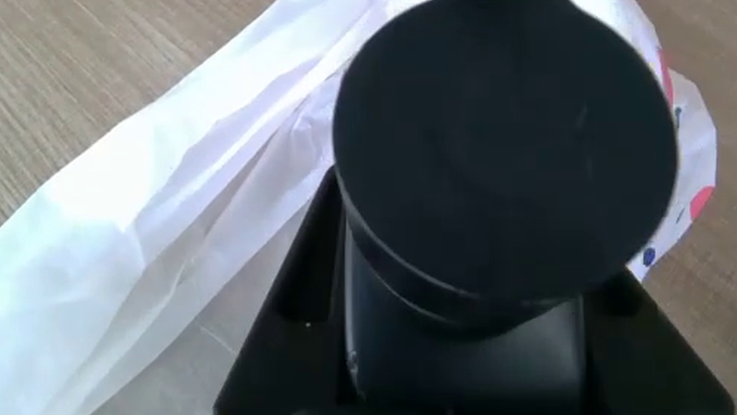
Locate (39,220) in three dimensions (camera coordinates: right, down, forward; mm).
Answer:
(-127, 5, 193)

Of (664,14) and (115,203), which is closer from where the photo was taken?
(115,203)

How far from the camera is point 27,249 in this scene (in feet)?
0.628

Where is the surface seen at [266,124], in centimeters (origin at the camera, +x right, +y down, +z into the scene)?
(-4.9, -4.1, 24.0)

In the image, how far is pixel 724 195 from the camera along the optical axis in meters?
0.231

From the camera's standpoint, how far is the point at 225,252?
23.4 cm

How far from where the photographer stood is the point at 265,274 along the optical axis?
233mm

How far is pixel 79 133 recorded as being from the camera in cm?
24.4

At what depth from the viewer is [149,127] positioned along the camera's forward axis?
20.8 cm

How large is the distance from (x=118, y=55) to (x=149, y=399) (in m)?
0.174

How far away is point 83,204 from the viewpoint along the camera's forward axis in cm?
20.0

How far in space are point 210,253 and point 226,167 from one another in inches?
1.63

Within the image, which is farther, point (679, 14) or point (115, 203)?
point (679, 14)

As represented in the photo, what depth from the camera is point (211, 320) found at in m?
0.226

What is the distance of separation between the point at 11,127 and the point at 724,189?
0.358 meters

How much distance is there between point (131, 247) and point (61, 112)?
0.092 meters
